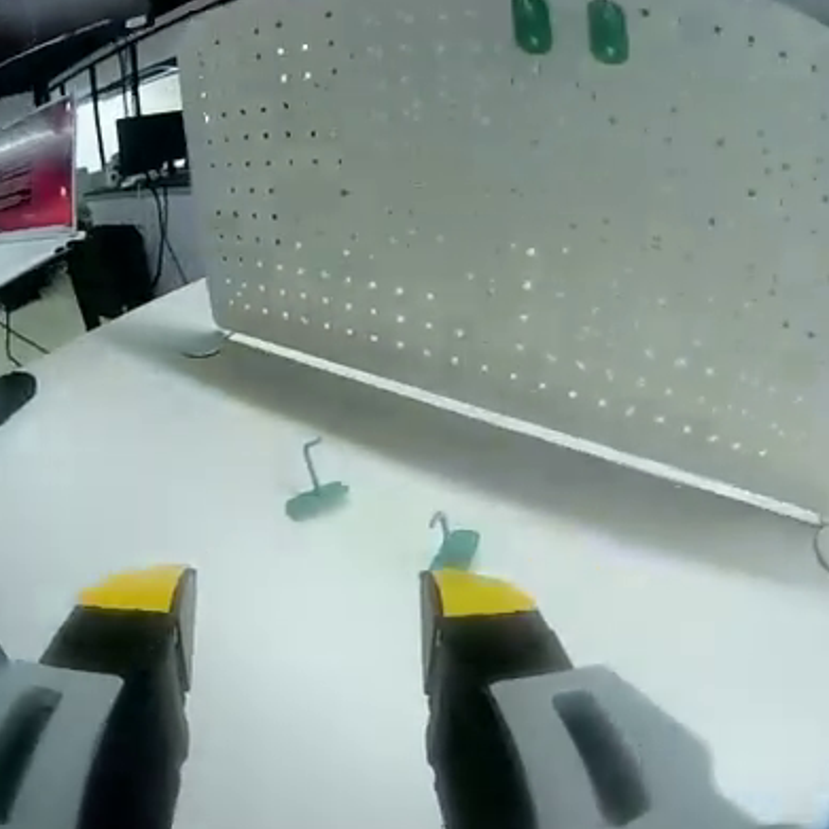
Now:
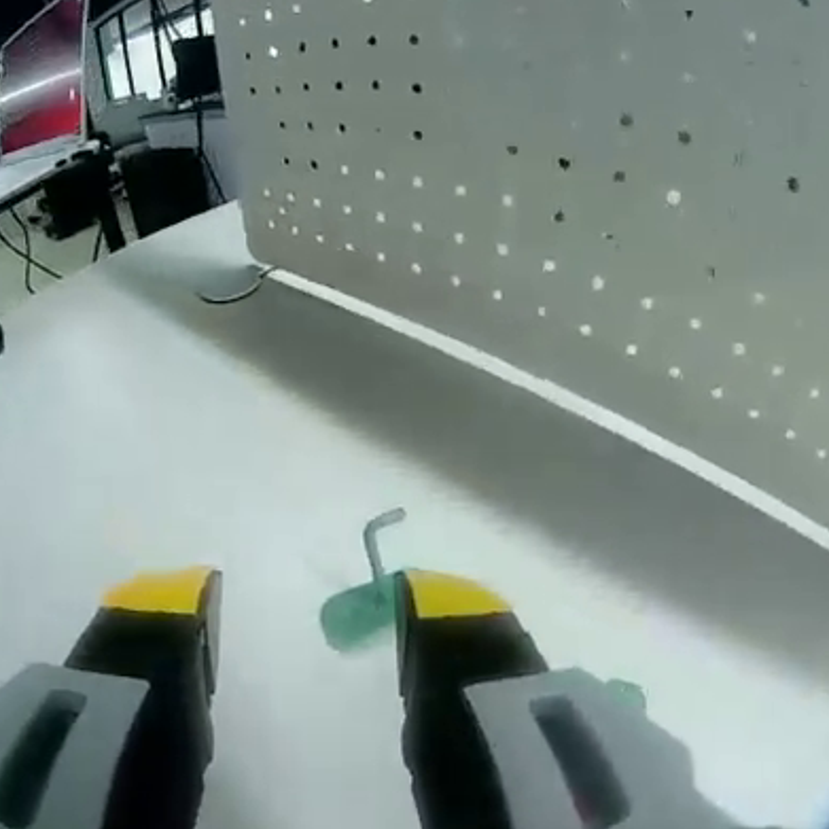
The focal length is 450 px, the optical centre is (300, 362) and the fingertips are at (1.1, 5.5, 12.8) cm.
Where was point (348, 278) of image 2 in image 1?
[292, 338]
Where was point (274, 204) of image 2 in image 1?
[233, 289]
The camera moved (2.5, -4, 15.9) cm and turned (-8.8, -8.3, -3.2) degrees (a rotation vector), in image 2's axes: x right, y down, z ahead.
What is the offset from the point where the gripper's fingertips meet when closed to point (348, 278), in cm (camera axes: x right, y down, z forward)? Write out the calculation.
Same point in image 1: (292, 338)
Lens distortion: too large to triangulate
Depth ≈ 29.7 cm
Right of the camera = (x − centre x) × depth ÷ focal length = (348 − 300) × 29.7 ÷ 450 = 3.2 cm
Down from the camera = (y − centre y) × depth ÷ focal length = (278 − 362) × 29.7 ÷ 450 = -5.5 cm
From the fingertips = (right, down, depth) − fingertips = (3.2, -5.5, 29.7) − (1.1, 5.5, 12.8) = (2.1, -11.0, 16.9) cm
Between the fingers? no
